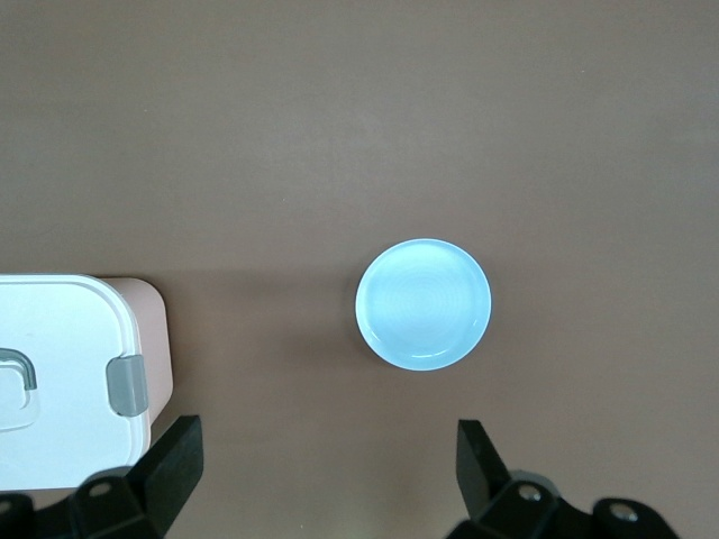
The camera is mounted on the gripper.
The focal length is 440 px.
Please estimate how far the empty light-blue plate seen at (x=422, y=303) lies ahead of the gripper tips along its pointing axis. About 17.2 in along the axis.
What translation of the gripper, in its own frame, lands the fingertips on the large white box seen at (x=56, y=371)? Shift 12.1 in to the left, 3.1 in down and 11.2 in forward.
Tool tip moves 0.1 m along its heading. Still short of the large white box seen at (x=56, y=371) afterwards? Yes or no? Yes
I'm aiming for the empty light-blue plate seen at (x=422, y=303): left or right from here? Right, judging by the image.
